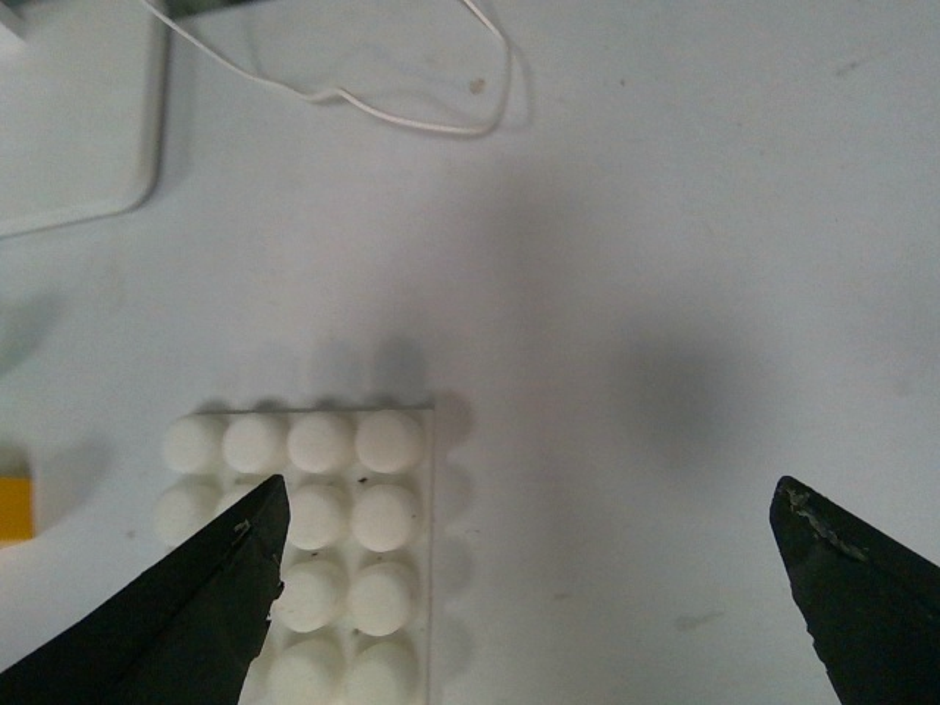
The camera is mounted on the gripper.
What direction, left or right, puts the gripper in line with the yellow block seen at 15,488? Return JSON.
=> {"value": "left"}
I'd like the distance from the camera to the yellow block seen at 15,488. Give it in cm. Return JSON.
=> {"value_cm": 29}
